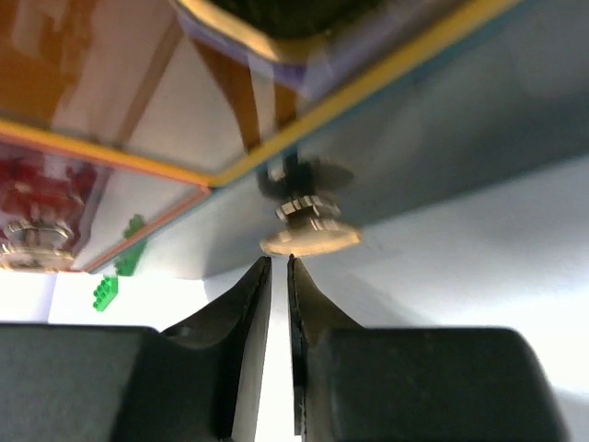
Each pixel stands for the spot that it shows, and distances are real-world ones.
Find the distance between pixel [415, 308] and pixel [11, 149]. around 5.6 in
Distance of pixel [217, 83] from the lens? around 2.8 in
How far away from the viewer does pixel [61, 168] sit? around 3.9 in
Tell me the distance from the viewpoint to pixel [383, 106]. around 3.1 in
Can you estimate how far pixel [217, 83] is from pixel [313, 256]? around 5.2 in
How far is pixel [11, 149] from me, looking through this camera? around 3.5 in
Find the distance between pixel [407, 320] and the camera. around 5.8 in
